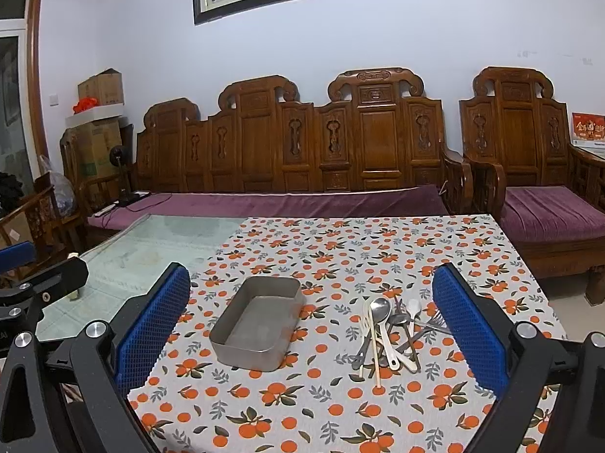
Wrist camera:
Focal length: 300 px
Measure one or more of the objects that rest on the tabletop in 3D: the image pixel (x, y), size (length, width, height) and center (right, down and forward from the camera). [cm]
- gray rectangular container: [254, 331], [21.5, 14.5, 5.4], [-8.0, 17.7, 54.2] cm

